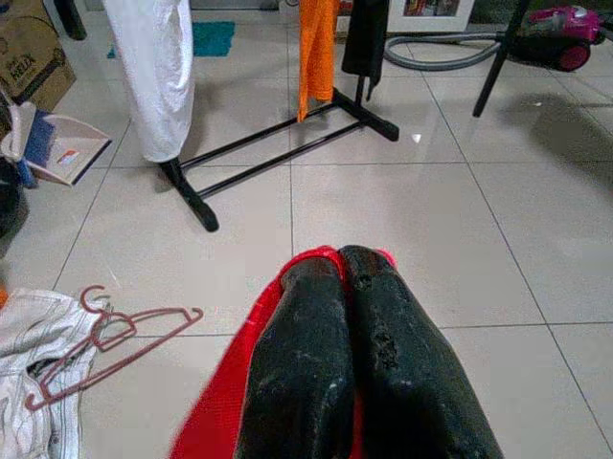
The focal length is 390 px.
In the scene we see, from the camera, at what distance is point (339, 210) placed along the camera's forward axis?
101.6 cm

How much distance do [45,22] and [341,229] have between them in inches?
47.55

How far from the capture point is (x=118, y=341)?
2.582ft

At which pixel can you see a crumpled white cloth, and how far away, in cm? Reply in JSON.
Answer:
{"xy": [29, 359], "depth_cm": 72.6}

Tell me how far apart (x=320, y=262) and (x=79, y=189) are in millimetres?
1179

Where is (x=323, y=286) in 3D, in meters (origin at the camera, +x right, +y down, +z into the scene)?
(0.003, 0.011, 0.071)

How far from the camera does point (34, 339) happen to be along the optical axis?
741 millimetres

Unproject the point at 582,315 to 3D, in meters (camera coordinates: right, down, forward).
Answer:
(0.601, 0.194, 0.837)

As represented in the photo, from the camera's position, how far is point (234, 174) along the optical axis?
1.106 metres

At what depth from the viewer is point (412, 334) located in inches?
2.46

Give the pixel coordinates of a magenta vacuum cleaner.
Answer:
(559, 42)

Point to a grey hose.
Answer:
(441, 60)

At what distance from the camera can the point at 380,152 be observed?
1173 mm

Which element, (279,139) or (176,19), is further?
(279,139)

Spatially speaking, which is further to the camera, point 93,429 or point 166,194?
point 166,194

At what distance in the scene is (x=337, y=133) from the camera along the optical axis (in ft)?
3.998

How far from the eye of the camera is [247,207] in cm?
102.6

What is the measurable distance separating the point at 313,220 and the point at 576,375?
64.1 cm

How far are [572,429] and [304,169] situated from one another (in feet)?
2.737
